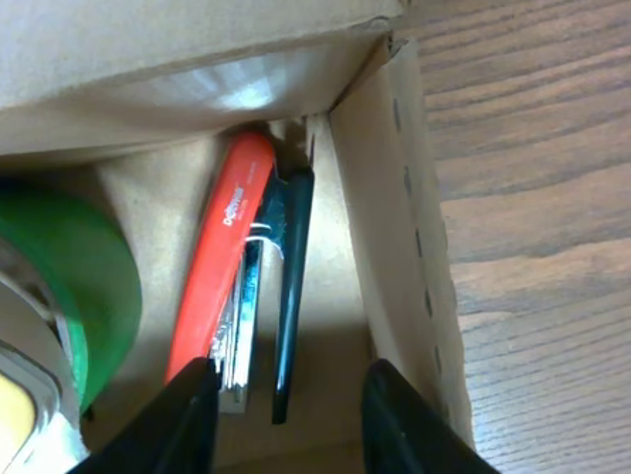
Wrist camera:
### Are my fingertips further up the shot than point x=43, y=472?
yep

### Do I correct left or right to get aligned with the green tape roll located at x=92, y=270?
left

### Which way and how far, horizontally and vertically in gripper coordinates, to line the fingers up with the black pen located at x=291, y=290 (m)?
0.002 to the right / 0.021 down

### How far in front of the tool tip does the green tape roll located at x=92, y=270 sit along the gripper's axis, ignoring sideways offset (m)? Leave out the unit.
0.051

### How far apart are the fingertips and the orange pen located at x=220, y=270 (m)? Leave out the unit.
0.058

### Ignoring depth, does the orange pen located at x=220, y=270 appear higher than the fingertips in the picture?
yep

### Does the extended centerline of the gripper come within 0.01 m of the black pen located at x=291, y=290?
nope

